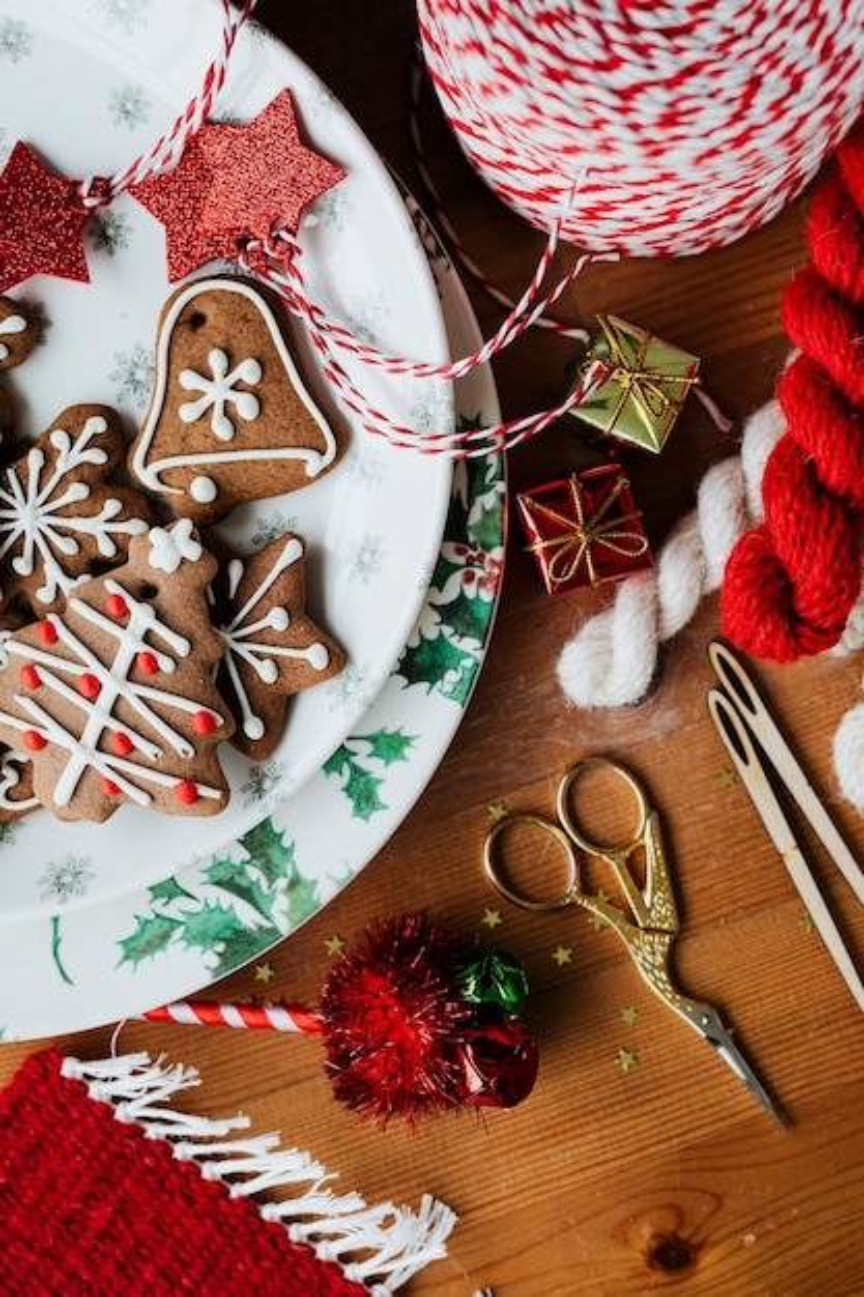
Tell me the distance from the viewpoint to the red tinsel ball ornament located at x=396, y=1022. Use millimeters. No need to be exact. Answer: roughly 468 millimeters
Give me the depth of the gingerbread cookie located at x=228, y=405. Use millimeters. No need to be exact. Answer: roughly 456 millimeters
How far away from the viewer does the point at x=373, y=199 sit? Use millimeters. No need to be exact. Answer: roughly 445 millimeters
